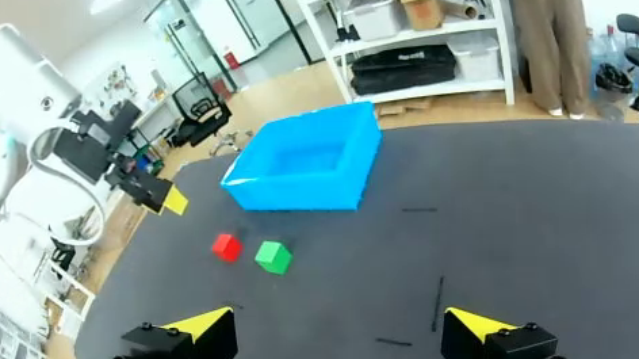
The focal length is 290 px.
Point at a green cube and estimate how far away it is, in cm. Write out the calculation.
Pixel: (275, 258)
Endpoints: (259, 249), (289, 265)
Size in pixels = √((289 − 259)² + (265 − 249)²) = 34 px
Physical size ≈ 4.4 cm
Depth = focal length × physical size ÷ size in pixels = 290 × 4.4 ÷ 34 = 37.5 cm
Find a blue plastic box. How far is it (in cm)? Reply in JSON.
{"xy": [307, 161], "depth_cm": 50.7}
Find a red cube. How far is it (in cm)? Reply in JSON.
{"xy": [226, 247], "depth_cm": 40.3}
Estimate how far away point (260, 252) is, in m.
0.362
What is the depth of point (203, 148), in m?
2.932
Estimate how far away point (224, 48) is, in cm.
339.5
